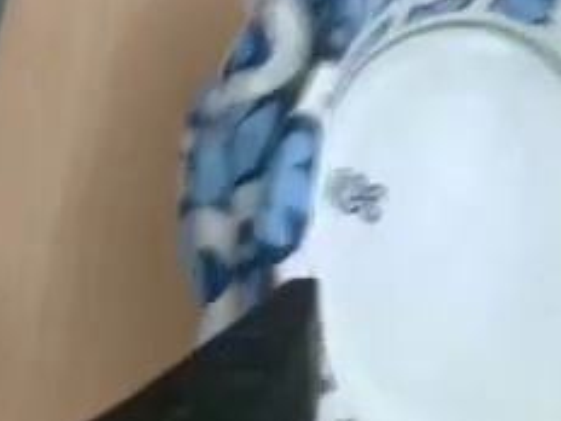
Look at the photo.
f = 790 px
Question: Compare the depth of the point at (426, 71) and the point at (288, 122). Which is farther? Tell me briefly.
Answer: The more distant is the point at (426, 71).

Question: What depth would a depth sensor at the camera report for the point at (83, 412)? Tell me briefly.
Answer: Roughly 179 mm from the viewpoint.

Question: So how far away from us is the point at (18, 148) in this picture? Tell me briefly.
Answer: Maybe 178 mm.

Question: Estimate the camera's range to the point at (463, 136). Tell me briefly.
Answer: 201 mm from the camera.

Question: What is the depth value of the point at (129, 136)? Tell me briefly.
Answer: 191 mm.

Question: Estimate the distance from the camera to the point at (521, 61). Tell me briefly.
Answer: Its depth is about 218 mm.

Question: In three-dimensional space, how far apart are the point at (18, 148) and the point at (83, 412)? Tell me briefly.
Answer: Roughly 59 mm in a straight line.

